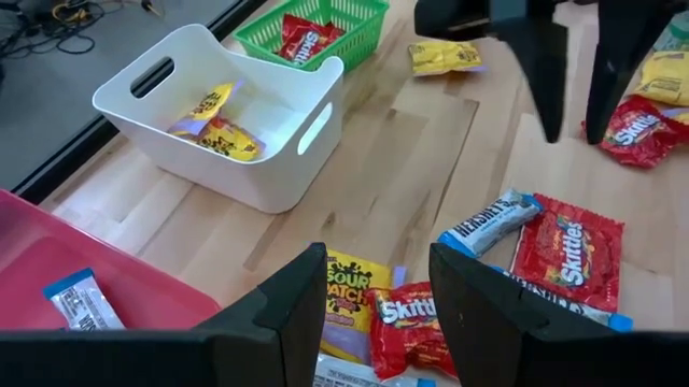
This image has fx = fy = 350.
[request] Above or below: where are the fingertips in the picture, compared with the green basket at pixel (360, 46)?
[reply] below
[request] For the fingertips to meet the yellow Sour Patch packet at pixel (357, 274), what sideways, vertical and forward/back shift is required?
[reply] left by 3 mm, down by 89 mm and forward by 130 mm
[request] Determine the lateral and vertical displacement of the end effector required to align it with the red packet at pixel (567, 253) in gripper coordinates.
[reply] right by 158 mm and down by 76 mm
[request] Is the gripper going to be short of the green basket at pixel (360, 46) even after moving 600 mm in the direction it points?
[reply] no
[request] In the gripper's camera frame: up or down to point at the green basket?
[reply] up
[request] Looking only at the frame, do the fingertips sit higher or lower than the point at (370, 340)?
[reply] higher
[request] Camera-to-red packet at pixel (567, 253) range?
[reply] 265 mm
